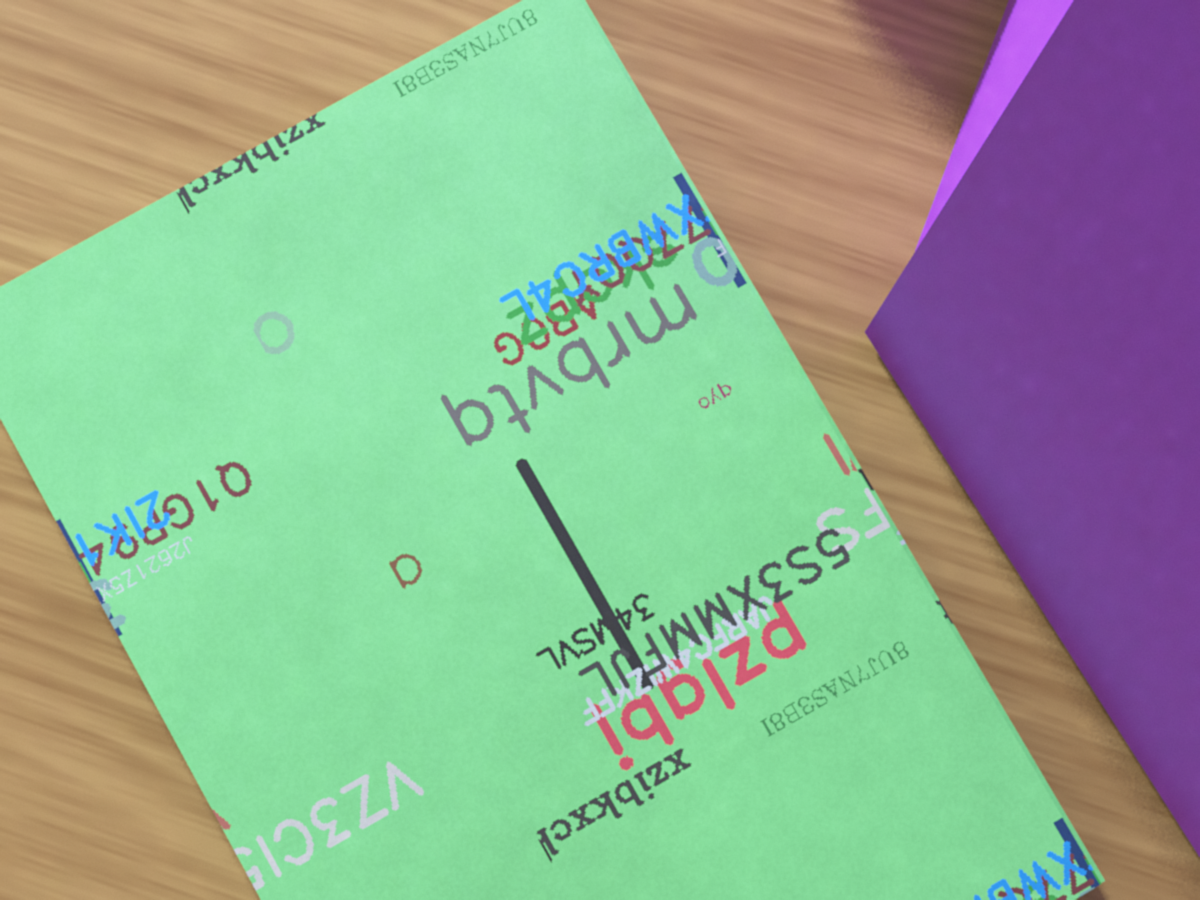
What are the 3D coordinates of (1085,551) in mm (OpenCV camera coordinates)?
(80, 17, 373)

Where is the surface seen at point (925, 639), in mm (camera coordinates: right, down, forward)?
(60, 35, 419)

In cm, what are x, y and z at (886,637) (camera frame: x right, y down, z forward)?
(5.3, 3.5, 41.9)

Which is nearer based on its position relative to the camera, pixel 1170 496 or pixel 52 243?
pixel 1170 496

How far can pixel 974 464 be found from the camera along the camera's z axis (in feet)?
1.352

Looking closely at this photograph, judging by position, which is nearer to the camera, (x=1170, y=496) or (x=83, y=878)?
(x=1170, y=496)

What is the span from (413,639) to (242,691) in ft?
0.108

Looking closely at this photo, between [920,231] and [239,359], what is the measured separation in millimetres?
133

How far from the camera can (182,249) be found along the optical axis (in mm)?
429

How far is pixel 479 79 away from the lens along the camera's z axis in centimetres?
43.3

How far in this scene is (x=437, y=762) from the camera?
0.416 metres

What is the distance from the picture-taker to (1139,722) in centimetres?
40.6

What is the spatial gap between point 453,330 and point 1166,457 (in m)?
0.162

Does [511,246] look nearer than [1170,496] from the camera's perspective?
No

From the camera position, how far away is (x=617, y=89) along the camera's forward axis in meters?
0.433

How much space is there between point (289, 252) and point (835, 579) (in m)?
0.120

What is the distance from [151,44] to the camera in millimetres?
446

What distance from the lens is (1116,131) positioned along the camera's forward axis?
0.255 meters

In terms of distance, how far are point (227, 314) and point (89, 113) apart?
0.174 ft

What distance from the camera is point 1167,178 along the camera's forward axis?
24.8 cm

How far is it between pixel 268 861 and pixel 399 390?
90mm
